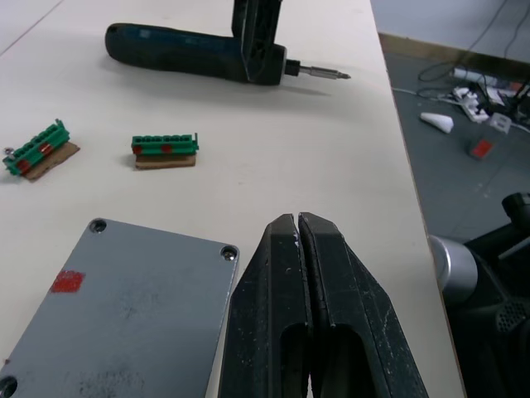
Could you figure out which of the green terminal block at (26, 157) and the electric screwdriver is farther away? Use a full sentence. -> Of the green terminal block at (26, 157) and the electric screwdriver, the more distant from the viewpoint is the electric screwdriver.
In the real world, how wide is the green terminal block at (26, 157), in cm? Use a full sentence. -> To grasp the green terminal block at (26, 157), the gripper must open about 1.4 centimeters.
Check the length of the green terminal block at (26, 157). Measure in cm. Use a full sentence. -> The longest visible dimension of the green terminal block at (26, 157) is 4.4 centimeters.
